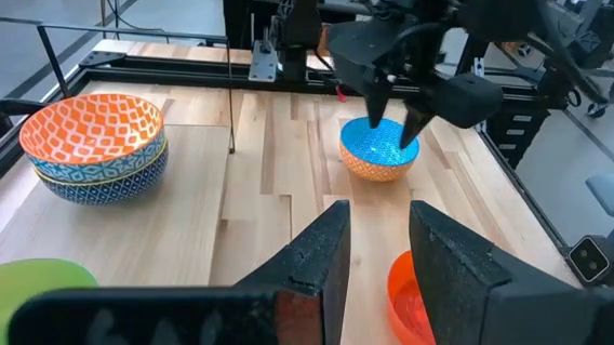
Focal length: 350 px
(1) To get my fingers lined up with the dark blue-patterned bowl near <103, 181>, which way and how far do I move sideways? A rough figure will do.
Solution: 246 mm to the left
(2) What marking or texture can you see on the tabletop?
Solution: Light wood grain in strips
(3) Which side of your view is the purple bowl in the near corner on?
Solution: Left, but it's green, not purple.
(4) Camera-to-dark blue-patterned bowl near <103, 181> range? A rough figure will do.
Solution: 332 mm
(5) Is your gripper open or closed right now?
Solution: My gripper is open, with a gap between its two fingers.
